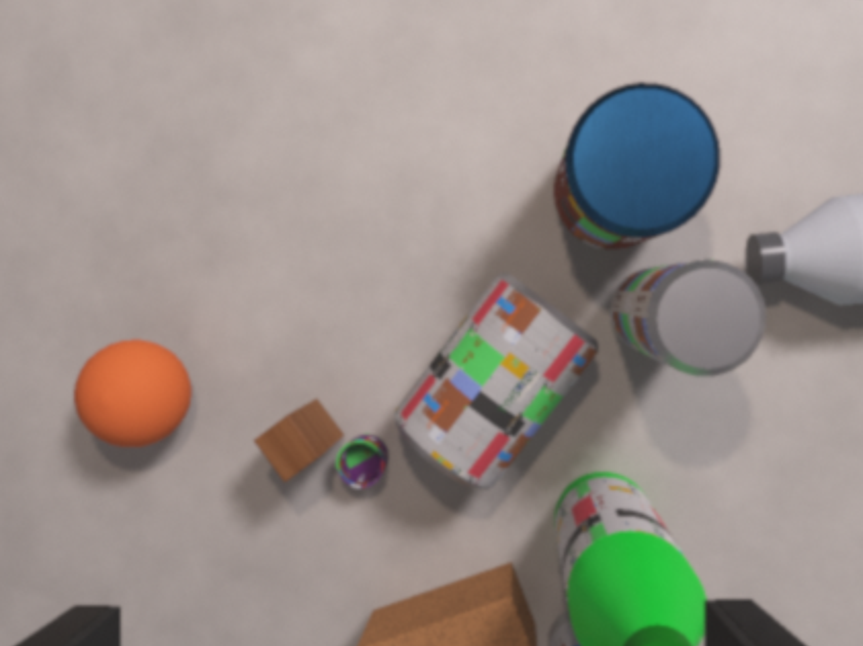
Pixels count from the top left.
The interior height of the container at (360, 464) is 1.8 cm.
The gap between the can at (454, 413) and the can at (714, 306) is 1.5 cm.
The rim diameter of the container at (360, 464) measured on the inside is 2.7 cm.
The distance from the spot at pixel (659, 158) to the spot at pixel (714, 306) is 7.6 cm.
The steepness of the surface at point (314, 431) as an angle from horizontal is 89 deg.
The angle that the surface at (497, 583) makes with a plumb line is 0 deg.
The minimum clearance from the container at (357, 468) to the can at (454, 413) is 2.5 cm.
